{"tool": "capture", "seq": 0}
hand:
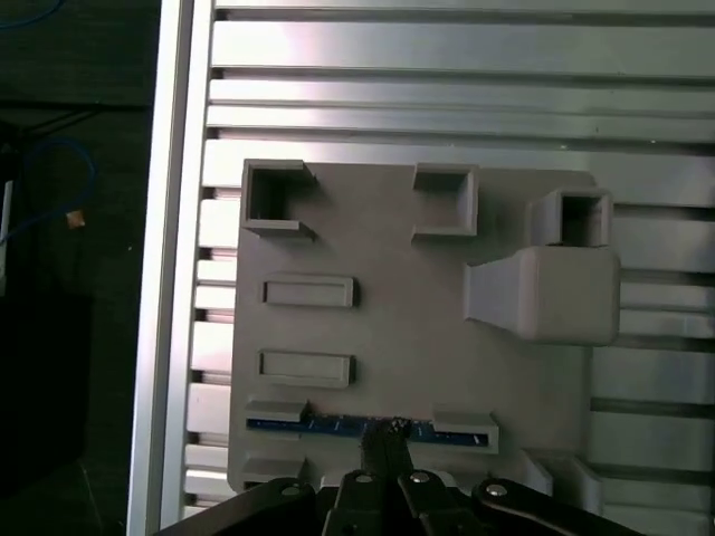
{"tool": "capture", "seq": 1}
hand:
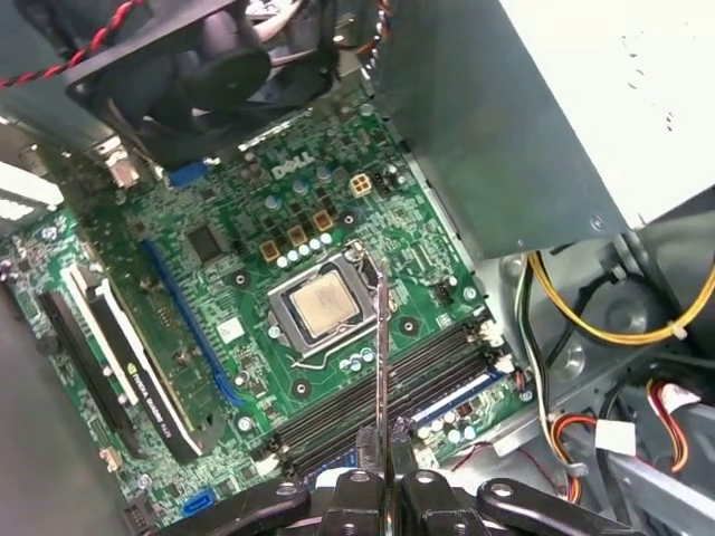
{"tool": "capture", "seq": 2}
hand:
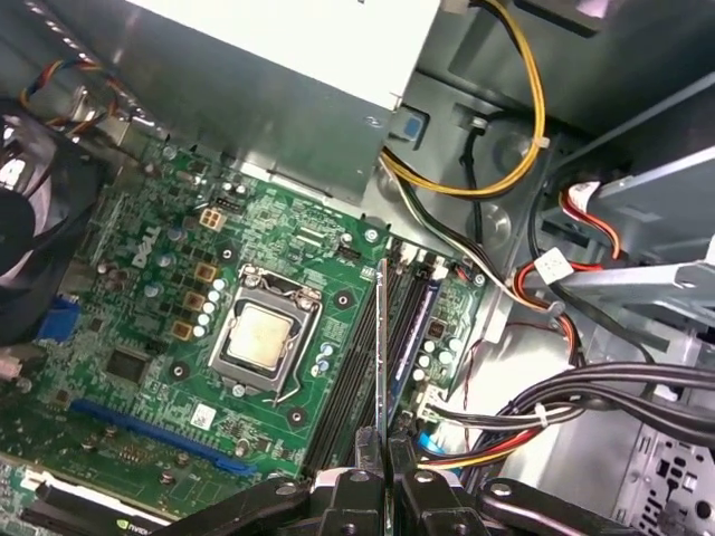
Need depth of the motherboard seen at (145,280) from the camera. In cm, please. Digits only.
26.3
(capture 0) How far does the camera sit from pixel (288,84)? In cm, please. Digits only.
28.5
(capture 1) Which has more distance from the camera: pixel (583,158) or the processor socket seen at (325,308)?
processor socket seen at (325,308)
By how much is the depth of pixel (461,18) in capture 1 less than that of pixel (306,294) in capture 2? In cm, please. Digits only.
10.6
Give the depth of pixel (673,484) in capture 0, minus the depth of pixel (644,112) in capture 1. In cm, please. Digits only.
12.3
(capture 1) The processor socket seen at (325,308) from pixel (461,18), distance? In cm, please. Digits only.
16.4
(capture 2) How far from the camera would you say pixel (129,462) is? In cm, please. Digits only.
21.4
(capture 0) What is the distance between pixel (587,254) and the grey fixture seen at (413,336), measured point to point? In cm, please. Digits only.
14.9
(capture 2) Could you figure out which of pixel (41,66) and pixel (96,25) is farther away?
pixel (41,66)
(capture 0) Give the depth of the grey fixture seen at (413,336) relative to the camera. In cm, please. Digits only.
26.7
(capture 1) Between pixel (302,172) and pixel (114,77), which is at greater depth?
pixel (302,172)
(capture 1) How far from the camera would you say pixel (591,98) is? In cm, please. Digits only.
13.8
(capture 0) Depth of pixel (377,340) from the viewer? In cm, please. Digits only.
26.9
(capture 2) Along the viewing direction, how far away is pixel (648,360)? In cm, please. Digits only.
21.0
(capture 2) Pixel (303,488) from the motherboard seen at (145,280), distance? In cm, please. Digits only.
20.1
